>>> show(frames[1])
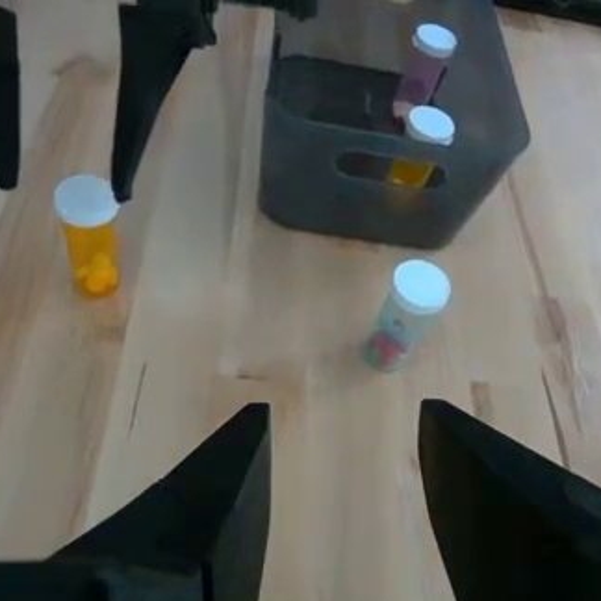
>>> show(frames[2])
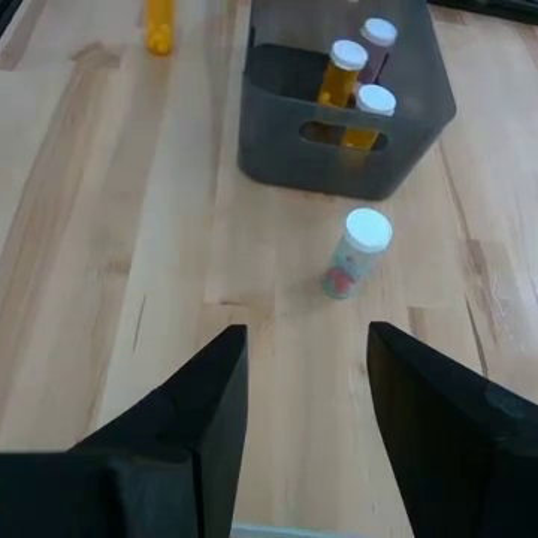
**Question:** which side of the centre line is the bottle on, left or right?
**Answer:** Right

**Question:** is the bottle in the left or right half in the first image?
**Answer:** Left

